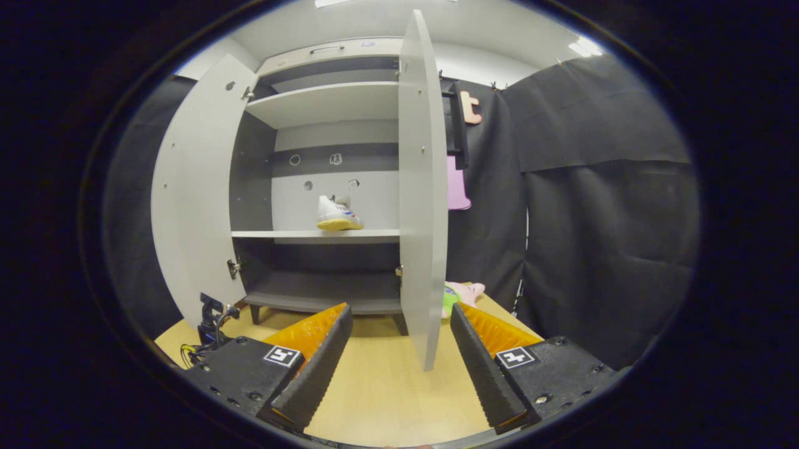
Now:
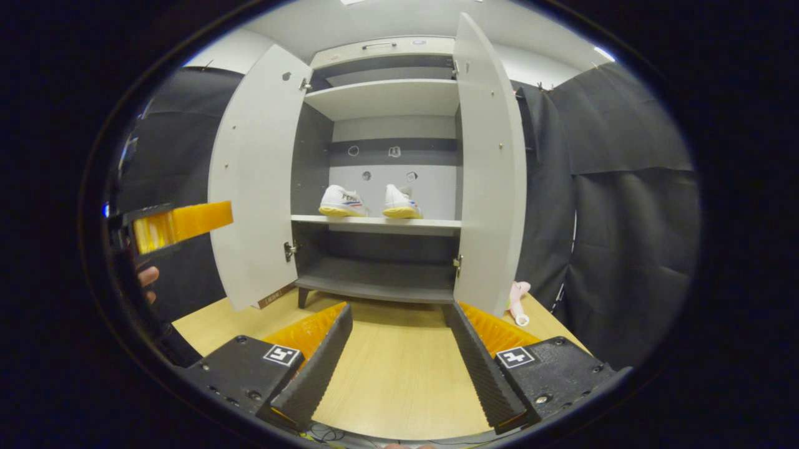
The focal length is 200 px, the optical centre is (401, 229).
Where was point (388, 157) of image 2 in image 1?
[330, 165]
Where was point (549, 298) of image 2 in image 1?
[508, 296]
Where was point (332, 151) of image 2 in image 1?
[273, 161]
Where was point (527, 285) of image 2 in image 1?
[481, 286]
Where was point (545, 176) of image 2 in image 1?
[494, 176]
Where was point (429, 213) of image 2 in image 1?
[370, 222]
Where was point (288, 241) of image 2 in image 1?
[231, 258]
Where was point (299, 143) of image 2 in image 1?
[240, 155]
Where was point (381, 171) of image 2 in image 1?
[322, 180]
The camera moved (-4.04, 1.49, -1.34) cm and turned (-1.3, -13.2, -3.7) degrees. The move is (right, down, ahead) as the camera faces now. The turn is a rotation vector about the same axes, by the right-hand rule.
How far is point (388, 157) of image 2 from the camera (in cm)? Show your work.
Same point in image 1: (330, 165)
Lens distortion: too large to triangulate
Estimated depth ≈ 69.7 cm
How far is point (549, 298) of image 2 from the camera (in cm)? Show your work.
Same point in image 1: (508, 296)
Lens distortion: too large to triangulate
Estimated depth ≈ 93.1 cm
